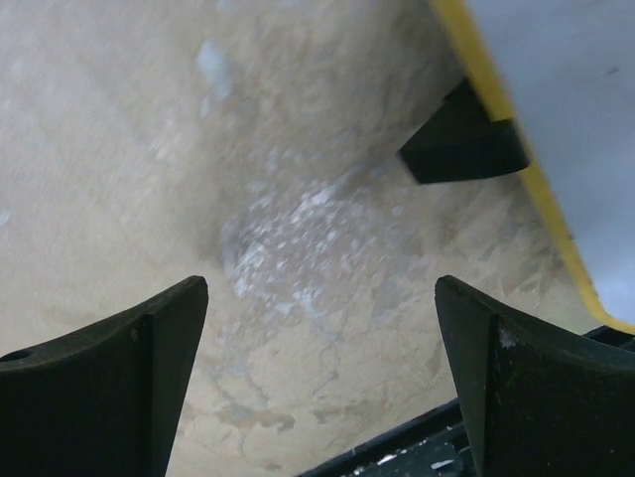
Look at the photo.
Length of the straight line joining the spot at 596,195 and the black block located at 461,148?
4.9 centimeters.

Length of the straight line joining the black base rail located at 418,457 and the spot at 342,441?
5.6 centimeters.

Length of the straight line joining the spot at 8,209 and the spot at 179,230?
6.0 centimeters.

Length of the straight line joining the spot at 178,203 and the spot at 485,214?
11.4 centimeters.

